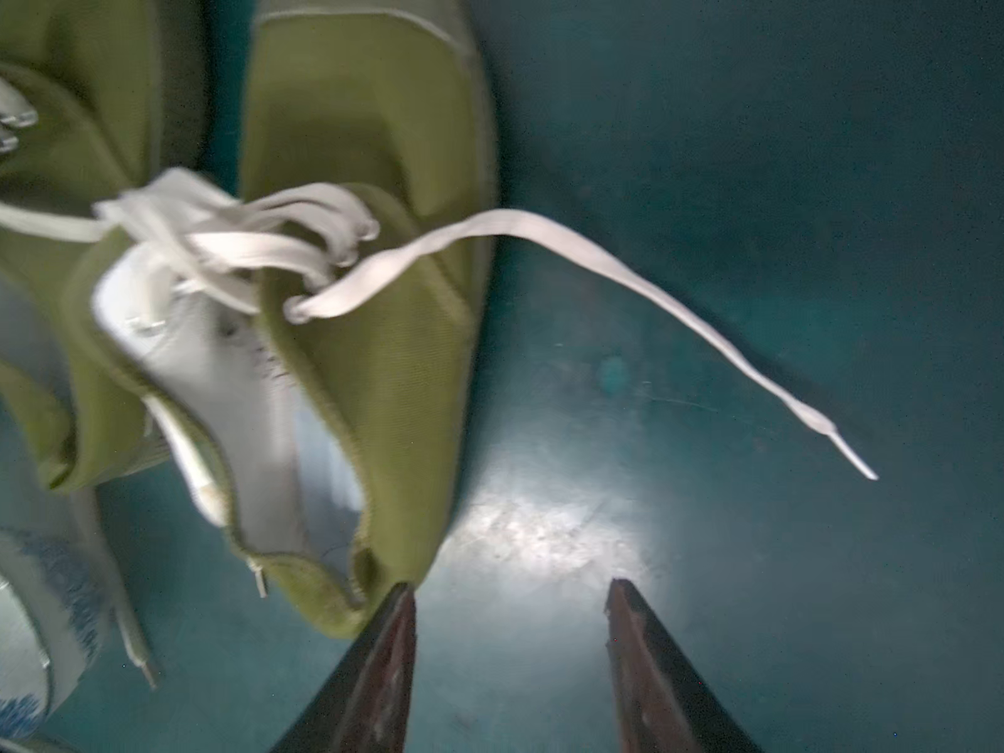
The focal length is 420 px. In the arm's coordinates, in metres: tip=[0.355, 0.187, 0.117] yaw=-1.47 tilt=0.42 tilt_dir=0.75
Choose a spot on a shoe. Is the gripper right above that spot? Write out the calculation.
Shoe: pixel (45, 123)
Spot straight below the gripper: (568, 456)
Gap right in the image: about -0.201 m
Gap up in the image: about 0.131 m
Image right, in the arm's axes = (cos(yaw), sin(yaw)) = (cos(-1.47), sin(-1.47)) = (0.101, -0.995)
Image up, in the arm's axes = (-sin(yaw), cos(yaw)) = (0.995, 0.101)
Move = gap right * image right + gap up * image up = -0.201 * (0.101, -0.995) + 0.131 * (0.995, 0.101) = (0.110, 0.213) m
New position = tip + move = (0.355, 0.187) + (0.110, 0.213) = (0.465, 0.400) m
Length of the move = sqrt(0.110^2 + 0.213^2) = 0.240 m
Lined up (within 0.02 m)? 0.240 >= 0.02, so no
